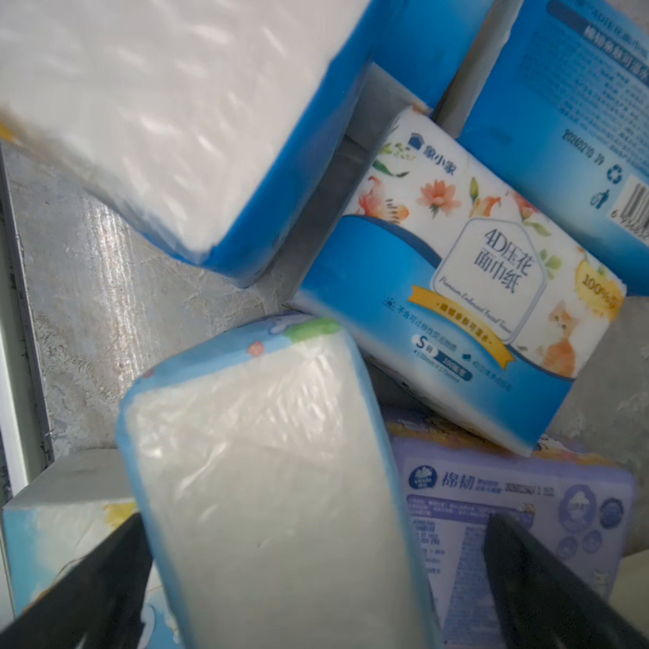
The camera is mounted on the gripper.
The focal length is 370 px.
Which half of the frame is the worse place to drop a tool that must not touch the floral-front pack near (460, 270), left or right?
right
Starting at the floral-front pack near (460, 270) in the picture, which horizontal direction leads toward the light-blue-edged pack near (280, 495), left or right?
left
